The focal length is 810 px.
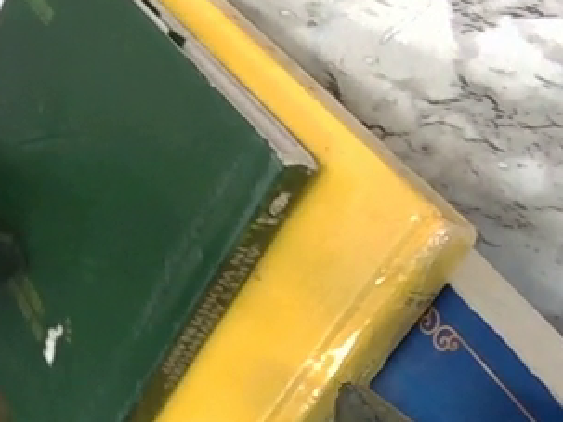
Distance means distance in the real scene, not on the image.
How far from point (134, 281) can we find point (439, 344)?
8.5 centimetres

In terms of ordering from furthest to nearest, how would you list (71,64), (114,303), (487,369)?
(71,64) → (114,303) → (487,369)

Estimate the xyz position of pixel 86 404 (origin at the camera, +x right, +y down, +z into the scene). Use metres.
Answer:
(-0.058, 0.057, 0.231)

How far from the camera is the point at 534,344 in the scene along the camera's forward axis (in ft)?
0.576

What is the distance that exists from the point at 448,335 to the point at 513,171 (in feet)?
0.215

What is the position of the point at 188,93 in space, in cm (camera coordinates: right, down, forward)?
(-2.5, -3.0, 21.6)

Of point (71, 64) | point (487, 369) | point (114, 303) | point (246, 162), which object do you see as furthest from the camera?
point (71, 64)

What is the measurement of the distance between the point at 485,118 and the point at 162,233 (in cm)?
9.5

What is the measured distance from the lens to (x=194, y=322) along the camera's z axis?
21.1 centimetres

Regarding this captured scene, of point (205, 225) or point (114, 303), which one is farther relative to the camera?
point (114, 303)

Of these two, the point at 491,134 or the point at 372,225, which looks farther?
the point at 491,134

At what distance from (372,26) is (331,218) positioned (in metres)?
0.075

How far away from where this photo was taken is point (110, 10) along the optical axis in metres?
0.245

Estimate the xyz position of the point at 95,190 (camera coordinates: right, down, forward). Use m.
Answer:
(-0.056, -0.006, 0.239)

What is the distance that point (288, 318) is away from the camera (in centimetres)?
20.1

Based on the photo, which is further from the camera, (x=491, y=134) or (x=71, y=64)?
(x=71, y=64)

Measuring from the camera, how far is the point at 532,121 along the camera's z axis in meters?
0.228

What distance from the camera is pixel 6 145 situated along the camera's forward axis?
10.87 inches

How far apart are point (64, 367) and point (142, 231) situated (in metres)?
0.054

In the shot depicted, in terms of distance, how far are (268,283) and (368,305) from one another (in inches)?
1.24

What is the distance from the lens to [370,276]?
186 mm

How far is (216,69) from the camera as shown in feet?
0.722

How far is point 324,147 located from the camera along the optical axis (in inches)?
7.87
